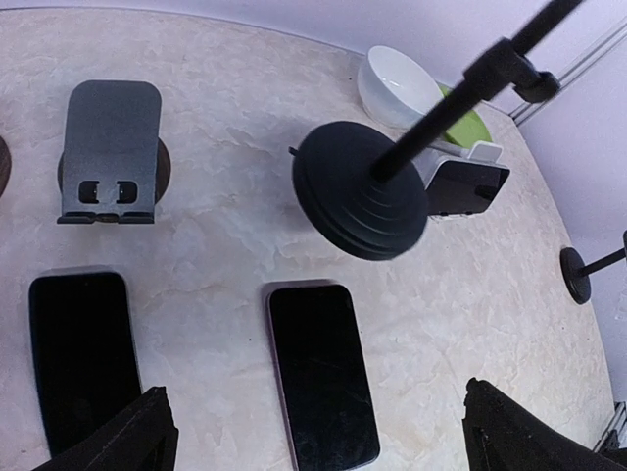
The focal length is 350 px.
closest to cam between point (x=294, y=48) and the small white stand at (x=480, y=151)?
the small white stand at (x=480, y=151)

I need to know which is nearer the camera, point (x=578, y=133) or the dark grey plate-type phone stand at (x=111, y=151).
the dark grey plate-type phone stand at (x=111, y=151)

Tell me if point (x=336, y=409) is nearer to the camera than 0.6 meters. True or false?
true

